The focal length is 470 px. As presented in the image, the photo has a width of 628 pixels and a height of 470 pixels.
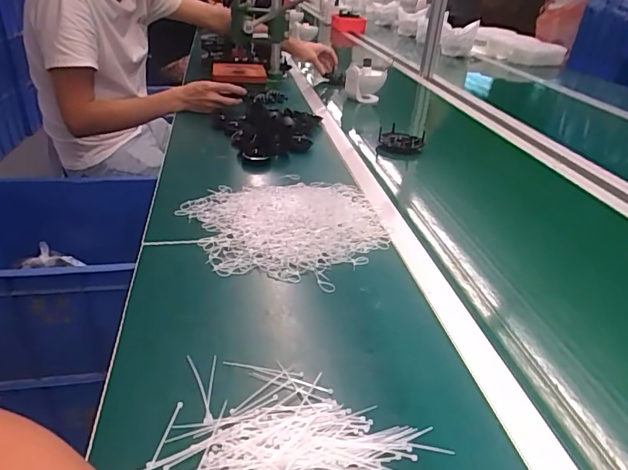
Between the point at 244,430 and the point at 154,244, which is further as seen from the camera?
the point at 154,244

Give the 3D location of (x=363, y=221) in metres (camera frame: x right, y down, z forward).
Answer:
(0.074, -0.020, 0.699)

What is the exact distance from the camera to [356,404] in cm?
42.1

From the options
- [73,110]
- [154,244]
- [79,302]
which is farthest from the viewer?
[73,110]

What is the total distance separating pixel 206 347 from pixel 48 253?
2.986 feet

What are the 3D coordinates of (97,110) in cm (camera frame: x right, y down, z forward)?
(-51.1, -29.4, 109.8)

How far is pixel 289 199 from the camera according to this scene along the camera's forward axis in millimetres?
719

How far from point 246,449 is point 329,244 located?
31.9cm

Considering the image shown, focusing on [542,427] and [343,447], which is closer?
[343,447]

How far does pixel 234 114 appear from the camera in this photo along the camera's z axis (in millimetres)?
1147

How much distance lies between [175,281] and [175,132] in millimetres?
664

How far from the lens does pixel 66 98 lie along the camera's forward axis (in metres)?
1.085

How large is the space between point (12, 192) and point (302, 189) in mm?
794

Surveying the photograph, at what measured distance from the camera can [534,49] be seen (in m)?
2.192

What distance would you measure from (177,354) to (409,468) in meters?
0.243

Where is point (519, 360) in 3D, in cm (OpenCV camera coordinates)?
(21.5, 13.2, 48.9)

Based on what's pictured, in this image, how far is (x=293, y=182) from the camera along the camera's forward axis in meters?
0.834

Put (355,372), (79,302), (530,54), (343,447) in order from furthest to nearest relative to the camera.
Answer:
(530,54) → (79,302) → (355,372) → (343,447)

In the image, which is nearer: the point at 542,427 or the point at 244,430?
the point at 244,430

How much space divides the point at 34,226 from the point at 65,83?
0.370 m

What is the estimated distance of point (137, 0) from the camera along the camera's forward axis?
3.729 ft

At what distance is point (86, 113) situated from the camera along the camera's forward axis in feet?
3.647

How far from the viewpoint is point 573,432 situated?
0.417 metres
